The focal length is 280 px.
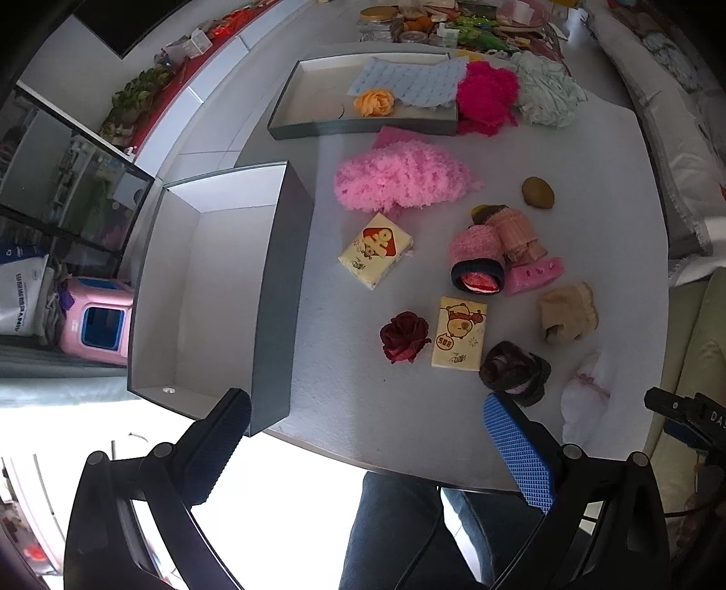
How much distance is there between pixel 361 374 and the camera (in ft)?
1.10

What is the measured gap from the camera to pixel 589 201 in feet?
1.03

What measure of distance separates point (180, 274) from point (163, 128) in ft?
4.63

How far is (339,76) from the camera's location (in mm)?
397

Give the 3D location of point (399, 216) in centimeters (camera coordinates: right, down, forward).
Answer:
(4.5, -12.6, 35.3)

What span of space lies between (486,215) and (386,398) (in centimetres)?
25.3

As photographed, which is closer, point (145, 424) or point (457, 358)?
point (457, 358)

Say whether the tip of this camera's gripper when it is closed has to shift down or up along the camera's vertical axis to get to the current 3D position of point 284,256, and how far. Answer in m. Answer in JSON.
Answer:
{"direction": "up", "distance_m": 0.096}

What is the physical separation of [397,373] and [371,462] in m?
0.12

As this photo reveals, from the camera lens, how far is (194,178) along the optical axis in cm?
29.7

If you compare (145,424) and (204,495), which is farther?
(145,424)

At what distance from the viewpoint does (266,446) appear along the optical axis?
36.63 inches

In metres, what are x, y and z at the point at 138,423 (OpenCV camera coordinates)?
(-1.179, 0.581, 1.008)

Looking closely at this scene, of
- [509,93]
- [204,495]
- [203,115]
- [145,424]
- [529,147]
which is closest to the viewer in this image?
[204,495]

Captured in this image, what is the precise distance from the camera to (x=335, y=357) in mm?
342

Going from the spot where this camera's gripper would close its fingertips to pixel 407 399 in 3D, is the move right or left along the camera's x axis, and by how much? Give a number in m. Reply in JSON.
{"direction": "right", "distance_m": 0.050}

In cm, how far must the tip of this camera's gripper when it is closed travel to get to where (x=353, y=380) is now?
21.1

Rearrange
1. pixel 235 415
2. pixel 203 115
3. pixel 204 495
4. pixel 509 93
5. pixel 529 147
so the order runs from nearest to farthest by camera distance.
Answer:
pixel 204 495 → pixel 235 415 → pixel 509 93 → pixel 529 147 → pixel 203 115

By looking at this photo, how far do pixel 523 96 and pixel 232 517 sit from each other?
163.4cm

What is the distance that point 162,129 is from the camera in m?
0.98

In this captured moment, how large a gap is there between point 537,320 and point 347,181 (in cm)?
29.7

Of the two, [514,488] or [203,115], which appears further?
[203,115]

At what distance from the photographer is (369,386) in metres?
0.33

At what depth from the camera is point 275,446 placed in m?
0.93

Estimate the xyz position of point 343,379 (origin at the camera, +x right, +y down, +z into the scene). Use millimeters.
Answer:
(-27, 83, 337)

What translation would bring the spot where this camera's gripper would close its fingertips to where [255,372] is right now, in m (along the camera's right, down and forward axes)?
(-0.105, 0.024, 0.118)

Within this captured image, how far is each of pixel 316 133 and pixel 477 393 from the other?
0.44 meters
